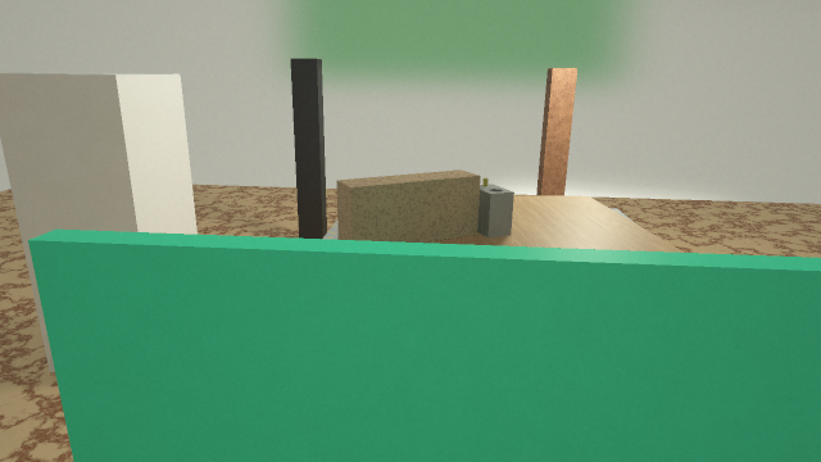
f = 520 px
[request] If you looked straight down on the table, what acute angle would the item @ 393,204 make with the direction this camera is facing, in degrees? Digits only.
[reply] 61
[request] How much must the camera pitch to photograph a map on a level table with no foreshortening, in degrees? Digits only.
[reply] 73
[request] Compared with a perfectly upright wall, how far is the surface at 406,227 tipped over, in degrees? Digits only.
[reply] 0
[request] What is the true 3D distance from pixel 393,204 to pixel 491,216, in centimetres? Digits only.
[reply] 17.9
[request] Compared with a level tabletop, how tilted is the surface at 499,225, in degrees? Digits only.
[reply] 90
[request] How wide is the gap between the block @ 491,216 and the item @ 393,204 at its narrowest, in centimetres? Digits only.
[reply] 0.9
